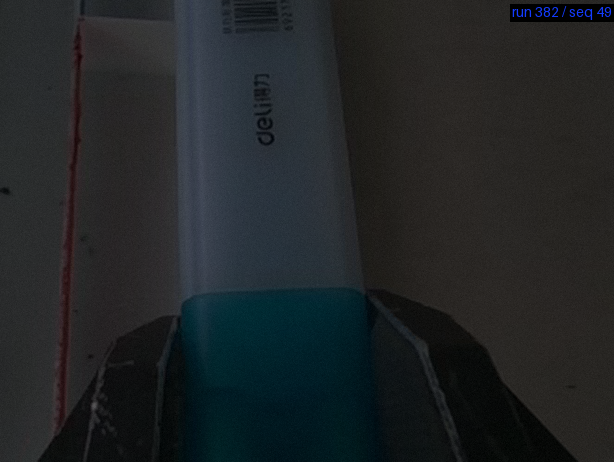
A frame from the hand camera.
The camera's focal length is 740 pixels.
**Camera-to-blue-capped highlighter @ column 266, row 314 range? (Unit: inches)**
3.7 in.

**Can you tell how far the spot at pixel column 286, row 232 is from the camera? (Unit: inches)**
4.0 in.

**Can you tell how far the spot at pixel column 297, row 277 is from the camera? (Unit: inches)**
3.9 in.

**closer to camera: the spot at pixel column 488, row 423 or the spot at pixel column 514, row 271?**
The spot at pixel column 488, row 423.

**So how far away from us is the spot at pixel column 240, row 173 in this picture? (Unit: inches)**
4.1 in.

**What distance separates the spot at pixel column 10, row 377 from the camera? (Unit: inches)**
4.8 in.

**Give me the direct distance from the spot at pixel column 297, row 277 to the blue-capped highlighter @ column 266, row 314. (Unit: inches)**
0.3 in.

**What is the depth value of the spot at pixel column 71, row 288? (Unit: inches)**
5.1 in.

